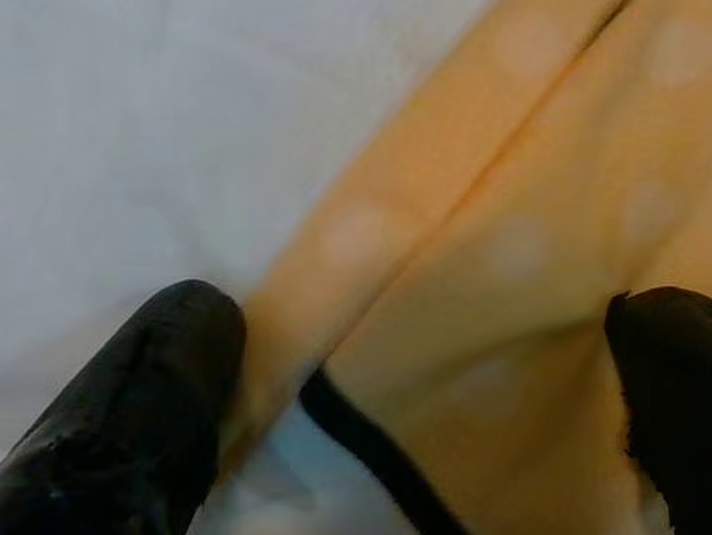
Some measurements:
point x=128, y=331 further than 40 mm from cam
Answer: yes
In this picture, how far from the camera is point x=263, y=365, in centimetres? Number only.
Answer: 9.6
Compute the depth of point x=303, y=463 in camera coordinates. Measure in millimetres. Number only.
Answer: 101
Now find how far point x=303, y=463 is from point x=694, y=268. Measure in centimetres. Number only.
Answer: 7.6
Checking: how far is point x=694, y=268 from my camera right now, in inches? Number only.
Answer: 3.8
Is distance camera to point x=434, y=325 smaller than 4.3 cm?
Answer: no
